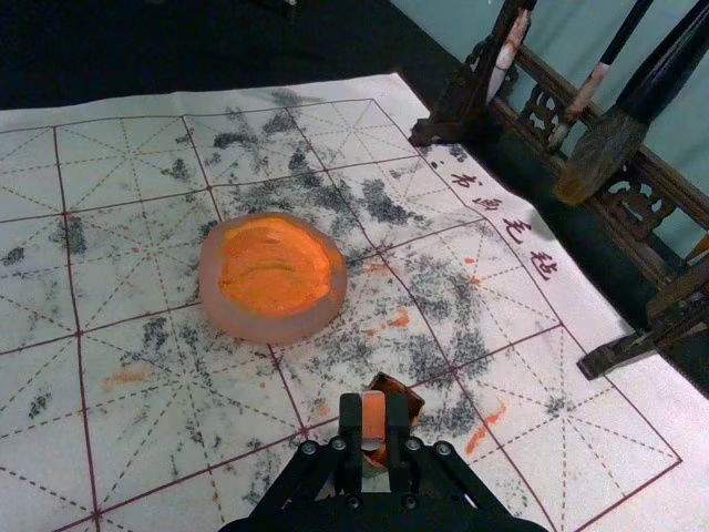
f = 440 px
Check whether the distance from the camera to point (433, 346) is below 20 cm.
No
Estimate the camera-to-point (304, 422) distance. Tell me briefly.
That's 23.3 cm.
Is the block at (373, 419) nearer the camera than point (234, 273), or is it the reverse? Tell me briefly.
I'd say the block at (373, 419).
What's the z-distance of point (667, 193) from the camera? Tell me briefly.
Its depth is about 26.1 cm.
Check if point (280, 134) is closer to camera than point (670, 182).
No
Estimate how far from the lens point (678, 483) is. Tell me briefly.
24.3 cm.
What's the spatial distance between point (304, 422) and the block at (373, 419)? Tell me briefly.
My estimate is 9.5 cm.
